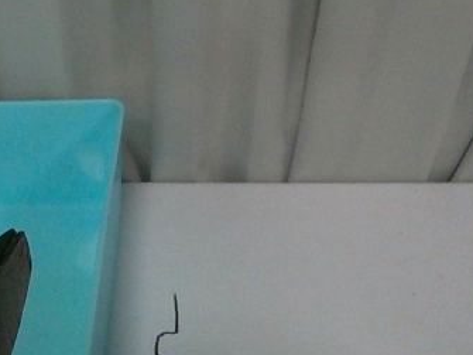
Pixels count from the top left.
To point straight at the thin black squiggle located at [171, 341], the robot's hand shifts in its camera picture down.
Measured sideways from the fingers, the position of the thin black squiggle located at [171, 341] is 2.6 centimetres left.
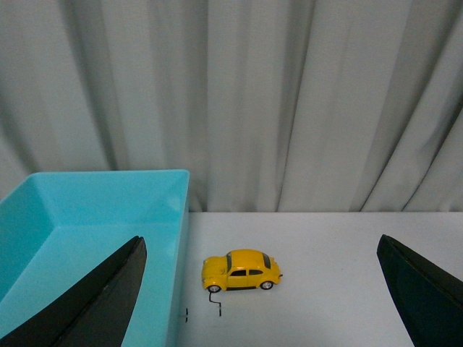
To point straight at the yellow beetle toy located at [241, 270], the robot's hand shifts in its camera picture down.
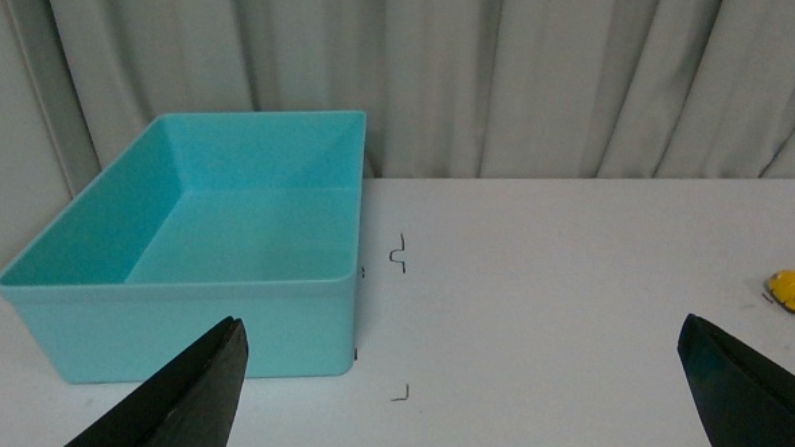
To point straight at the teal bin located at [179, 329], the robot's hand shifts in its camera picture down.
